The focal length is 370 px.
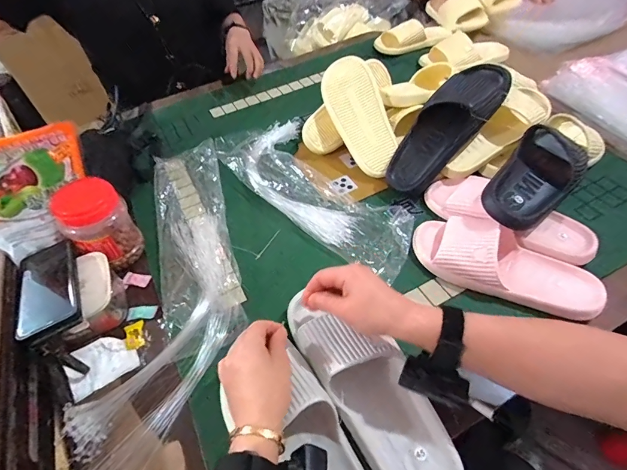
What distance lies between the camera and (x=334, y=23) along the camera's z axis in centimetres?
118.3

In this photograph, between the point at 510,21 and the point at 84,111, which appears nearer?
the point at 510,21

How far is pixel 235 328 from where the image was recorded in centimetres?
52.1

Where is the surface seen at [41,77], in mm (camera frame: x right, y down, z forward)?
(-1170, -677, 1598)

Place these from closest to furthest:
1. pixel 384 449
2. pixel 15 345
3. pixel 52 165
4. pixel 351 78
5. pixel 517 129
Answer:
pixel 384 449, pixel 15 345, pixel 52 165, pixel 517 129, pixel 351 78

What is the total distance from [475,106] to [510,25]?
2.067ft

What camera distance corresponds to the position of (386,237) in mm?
591

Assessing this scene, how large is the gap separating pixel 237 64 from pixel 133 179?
1.258 feet

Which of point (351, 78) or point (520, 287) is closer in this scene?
point (520, 287)

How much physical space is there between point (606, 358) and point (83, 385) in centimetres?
60.6

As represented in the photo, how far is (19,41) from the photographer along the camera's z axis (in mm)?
1496

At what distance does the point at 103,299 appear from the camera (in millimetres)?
524

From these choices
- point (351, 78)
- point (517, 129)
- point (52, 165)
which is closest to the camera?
point (52, 165)

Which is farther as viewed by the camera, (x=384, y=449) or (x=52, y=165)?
(x=52, y=165)

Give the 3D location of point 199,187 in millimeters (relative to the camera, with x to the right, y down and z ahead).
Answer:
(-222, -92, 720)

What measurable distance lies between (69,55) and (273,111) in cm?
121.1

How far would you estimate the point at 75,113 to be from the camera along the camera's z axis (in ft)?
5.757

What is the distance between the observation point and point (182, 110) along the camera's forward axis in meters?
0.904

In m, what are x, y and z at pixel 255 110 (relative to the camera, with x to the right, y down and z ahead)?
(-0.145, -0.312, 0.926)

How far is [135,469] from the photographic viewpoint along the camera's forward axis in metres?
0.432

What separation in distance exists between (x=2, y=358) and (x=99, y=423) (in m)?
0.137

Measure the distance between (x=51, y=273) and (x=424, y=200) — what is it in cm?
63.1

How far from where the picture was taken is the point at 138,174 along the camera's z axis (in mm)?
763
